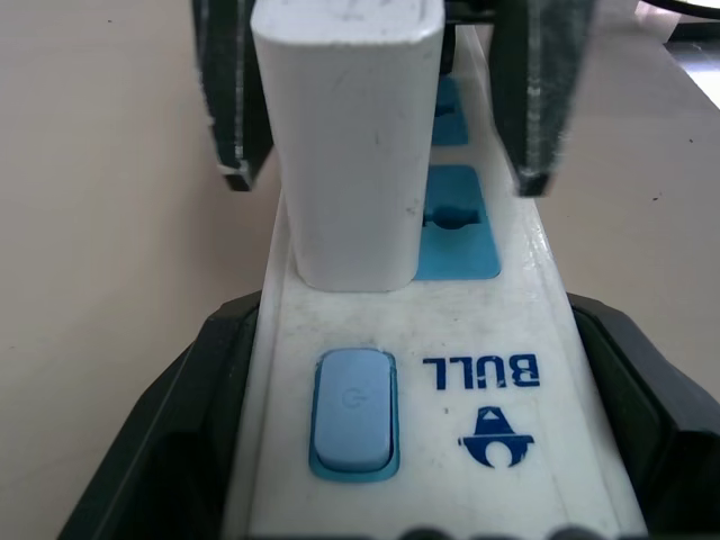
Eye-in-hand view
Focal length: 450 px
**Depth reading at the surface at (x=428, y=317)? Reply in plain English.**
It's 0.080 metres away.

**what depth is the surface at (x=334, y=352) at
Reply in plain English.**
Depth: 0.074 metres.

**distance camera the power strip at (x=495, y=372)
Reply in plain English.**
0.074 metres, roughly.

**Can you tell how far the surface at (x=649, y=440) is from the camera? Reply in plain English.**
I'd say 0.062 metres.

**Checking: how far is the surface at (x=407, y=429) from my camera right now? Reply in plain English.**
Depth: 0.069 metres.

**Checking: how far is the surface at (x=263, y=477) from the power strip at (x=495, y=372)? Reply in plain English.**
About 0.040 metres.

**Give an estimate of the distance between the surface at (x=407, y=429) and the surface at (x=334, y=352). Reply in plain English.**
Close to 0.017 metres.

